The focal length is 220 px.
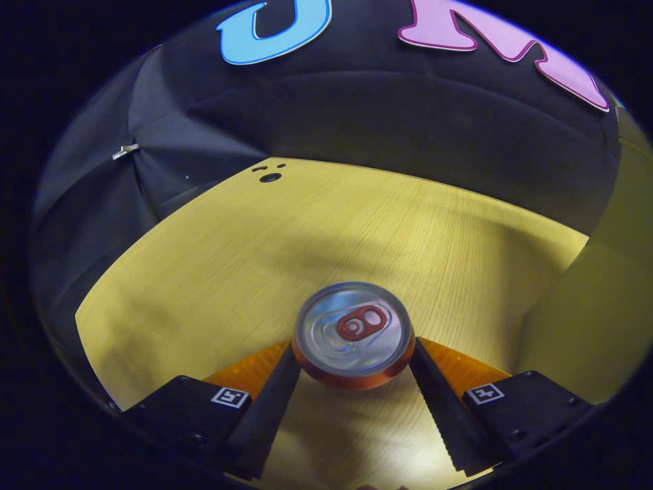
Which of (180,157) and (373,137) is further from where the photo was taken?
(180,157)

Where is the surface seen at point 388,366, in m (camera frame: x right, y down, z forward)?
(0.025, 0.058, 0.077)

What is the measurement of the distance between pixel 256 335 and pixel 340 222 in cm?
21.9

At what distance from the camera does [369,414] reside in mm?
131

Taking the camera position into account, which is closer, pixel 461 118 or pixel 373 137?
pixel 461 118

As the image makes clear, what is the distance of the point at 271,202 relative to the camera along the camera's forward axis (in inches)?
16.40

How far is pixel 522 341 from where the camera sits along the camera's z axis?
0.468 ft

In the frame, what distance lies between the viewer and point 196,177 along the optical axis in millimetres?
678

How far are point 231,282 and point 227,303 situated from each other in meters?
0.035

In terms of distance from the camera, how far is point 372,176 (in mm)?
456

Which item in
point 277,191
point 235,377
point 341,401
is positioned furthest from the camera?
point 277,191

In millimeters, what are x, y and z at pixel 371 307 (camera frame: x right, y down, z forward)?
(20, 32, 96)

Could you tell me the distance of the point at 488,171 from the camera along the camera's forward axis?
30.8 centimetres

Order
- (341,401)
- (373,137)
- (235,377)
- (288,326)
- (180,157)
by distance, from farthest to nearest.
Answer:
1. (180,157)
2. (373,137)
3. (288,326)
4. (341,401)
5. (235,377)

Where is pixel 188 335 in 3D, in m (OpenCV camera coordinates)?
(-0.173, 0.120, 0.206)

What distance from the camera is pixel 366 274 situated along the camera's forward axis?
9.95 inches

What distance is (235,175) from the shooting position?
0.584 m

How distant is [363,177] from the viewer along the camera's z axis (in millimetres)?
457

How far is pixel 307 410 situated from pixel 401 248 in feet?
0.790

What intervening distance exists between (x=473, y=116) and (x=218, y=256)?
0.474 meters

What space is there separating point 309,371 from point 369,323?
0.126 feet

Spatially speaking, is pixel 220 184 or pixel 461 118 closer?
pixel 461 118

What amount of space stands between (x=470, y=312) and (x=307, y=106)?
50.8 cm
